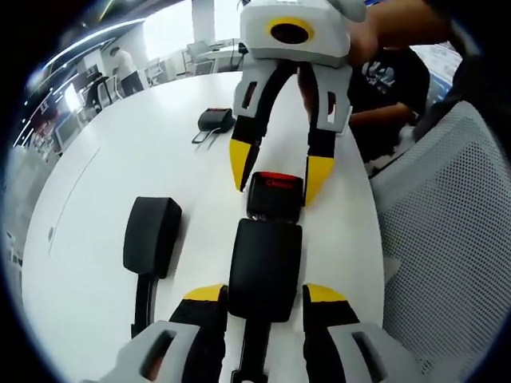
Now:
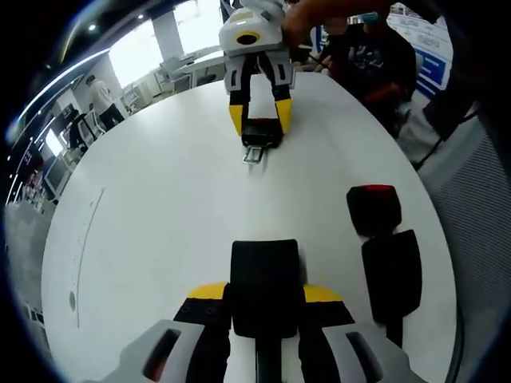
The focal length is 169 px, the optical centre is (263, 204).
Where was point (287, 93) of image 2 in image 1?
moved
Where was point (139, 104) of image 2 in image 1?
[161, 79]
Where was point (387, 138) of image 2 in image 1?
[350, 142]
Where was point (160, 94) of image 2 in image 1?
[184, 73]
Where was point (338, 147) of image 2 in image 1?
[282, 140]
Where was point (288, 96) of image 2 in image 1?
moved
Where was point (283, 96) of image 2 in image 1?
moved
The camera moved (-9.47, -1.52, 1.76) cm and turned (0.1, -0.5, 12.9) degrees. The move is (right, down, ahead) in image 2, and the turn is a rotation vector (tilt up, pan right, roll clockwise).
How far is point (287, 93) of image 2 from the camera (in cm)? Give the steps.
In image 1: it moved, so can't triangulate
Estimated depth ≈ 18.1 cm
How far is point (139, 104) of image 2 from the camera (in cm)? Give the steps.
In image 1: (161, 79)
Lens distortion: too large to triangulate
Estimated depth ≈ 273.8 cm
